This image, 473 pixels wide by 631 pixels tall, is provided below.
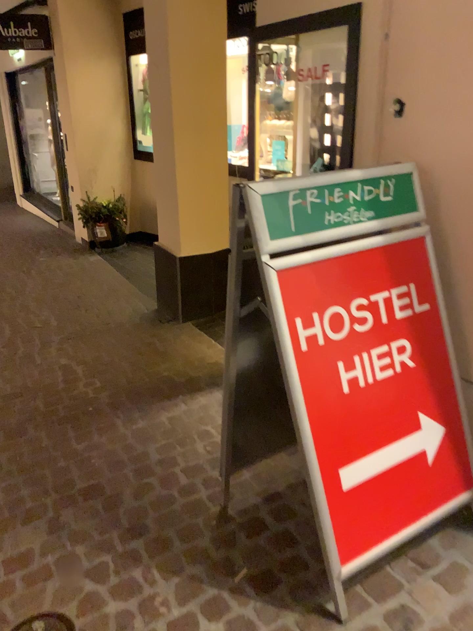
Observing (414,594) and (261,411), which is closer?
(414,594)

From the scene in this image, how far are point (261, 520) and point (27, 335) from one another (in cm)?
255

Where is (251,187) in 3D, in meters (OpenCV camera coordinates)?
(0.04, -0.30, 1.29)

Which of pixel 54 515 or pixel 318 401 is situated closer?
pixel 318 401

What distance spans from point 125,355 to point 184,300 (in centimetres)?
61

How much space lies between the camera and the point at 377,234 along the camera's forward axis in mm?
1478

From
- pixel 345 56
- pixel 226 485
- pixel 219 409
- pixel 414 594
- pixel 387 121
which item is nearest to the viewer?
pixel 414 594

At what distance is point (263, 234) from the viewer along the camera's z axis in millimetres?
1295

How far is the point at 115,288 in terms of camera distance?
4.72 metres

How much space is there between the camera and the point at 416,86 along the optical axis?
161 centimetres

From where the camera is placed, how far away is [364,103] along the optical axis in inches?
70.6

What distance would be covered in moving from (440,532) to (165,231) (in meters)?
2.50

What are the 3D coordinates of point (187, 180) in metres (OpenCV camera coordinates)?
(-0.32, -0.84, 3.41)

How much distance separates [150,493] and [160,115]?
2.31 metres

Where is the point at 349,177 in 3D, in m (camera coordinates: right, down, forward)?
(0.32, -0.37, 1.46)

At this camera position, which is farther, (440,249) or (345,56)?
(345,56)

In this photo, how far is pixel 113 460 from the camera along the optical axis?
2.23 m

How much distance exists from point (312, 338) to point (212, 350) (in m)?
1.99

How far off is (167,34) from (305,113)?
4.66 feet

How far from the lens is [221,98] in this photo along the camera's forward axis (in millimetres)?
3389

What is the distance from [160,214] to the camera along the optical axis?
3.54 m

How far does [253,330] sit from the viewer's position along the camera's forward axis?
2.62 metres

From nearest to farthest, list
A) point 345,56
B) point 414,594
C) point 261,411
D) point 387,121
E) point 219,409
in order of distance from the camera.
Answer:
point 414,594 < point 387,121 < point 345,56 < point 261,411 < point 219,409
